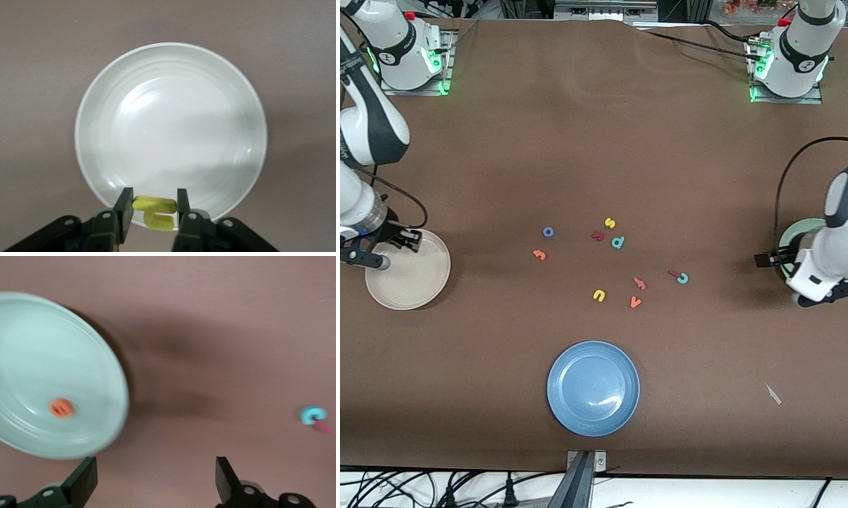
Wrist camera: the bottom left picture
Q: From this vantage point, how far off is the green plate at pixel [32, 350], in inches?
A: About 9.1 inches.
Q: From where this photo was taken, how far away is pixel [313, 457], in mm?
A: About 280 millimeters.
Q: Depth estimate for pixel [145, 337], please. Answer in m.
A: About 0.224 meters.
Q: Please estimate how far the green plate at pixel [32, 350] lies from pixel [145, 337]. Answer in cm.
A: About 13.1 centimeters.
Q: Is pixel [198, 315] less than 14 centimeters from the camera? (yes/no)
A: No.
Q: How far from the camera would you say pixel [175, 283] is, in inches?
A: About 8.0 inches.
